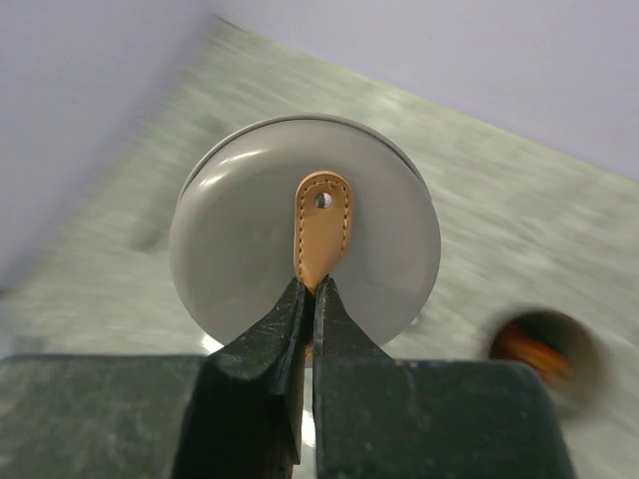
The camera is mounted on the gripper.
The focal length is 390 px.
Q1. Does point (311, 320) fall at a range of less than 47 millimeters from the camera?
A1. no

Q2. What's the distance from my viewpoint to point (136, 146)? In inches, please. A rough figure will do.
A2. ~31 inches

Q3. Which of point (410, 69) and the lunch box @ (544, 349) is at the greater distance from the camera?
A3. point (410, 69)

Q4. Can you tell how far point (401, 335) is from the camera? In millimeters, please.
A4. ~520 millimeters

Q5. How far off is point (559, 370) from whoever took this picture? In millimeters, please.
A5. ~405 millimeters

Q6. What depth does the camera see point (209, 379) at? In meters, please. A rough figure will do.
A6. ~0.04 meters

